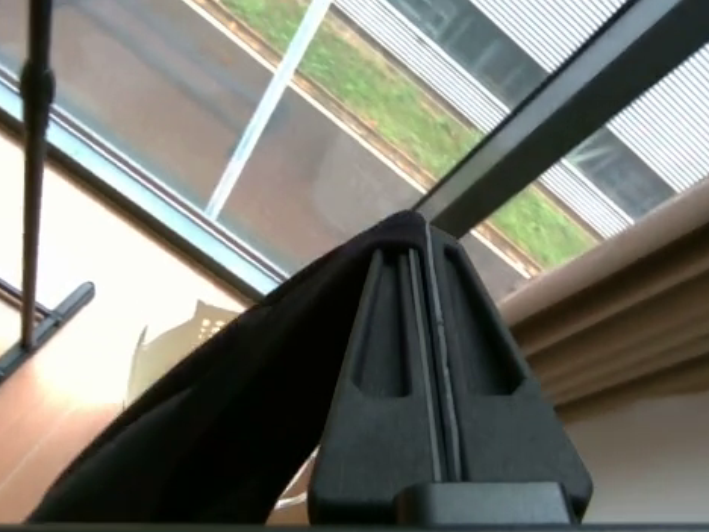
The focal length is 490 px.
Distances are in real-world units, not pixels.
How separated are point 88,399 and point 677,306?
1185 millimetres

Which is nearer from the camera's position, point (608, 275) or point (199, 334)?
point (608, 275)

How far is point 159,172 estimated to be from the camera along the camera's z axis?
1.486m

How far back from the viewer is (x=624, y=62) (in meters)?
0.600

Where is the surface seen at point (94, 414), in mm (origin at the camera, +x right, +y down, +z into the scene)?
(-592, 339, 1147)

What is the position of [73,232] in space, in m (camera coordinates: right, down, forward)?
(-0.736, -0.088, 1.321)

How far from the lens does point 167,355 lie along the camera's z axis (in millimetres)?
1012

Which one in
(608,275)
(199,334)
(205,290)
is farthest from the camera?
(205,290)

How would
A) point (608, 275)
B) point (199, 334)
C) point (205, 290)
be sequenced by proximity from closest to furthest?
point (608, 275)
point (199, 334)
point (205, 290)

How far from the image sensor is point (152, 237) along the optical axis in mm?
1439

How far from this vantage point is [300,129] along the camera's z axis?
1185 mm

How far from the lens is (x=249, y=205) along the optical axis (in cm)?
144.2

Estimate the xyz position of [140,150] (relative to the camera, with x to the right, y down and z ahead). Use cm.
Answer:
(-62.4, -33.7, 146.1)

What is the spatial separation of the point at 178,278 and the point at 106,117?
50.1 centimetres

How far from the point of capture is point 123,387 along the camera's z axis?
120.4 cm

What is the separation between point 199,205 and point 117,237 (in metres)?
0.248

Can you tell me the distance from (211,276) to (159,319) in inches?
8.10

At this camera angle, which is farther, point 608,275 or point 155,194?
point 155,194

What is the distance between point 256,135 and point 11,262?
2.168 ft

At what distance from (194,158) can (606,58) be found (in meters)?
1.114

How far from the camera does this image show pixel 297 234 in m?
1.445

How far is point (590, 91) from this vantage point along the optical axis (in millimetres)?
643
